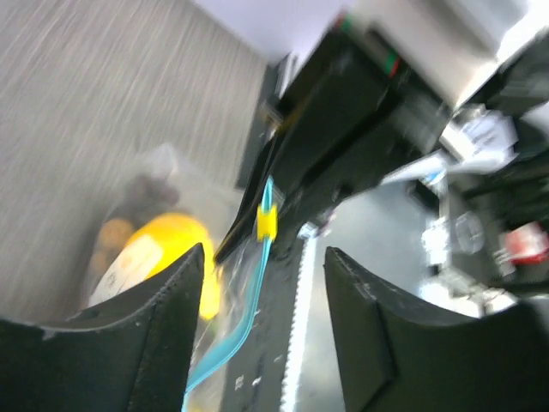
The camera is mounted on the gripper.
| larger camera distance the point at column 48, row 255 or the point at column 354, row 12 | The point at column 48, row 255 |
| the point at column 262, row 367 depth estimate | 45.5 centimeters |
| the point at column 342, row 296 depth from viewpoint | 11.4 centimeters |
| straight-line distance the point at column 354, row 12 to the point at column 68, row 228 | 35.0 centimeters |
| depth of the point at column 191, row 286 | 11.3 centimeters |
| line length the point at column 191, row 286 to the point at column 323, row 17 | 62.3 centimeters |
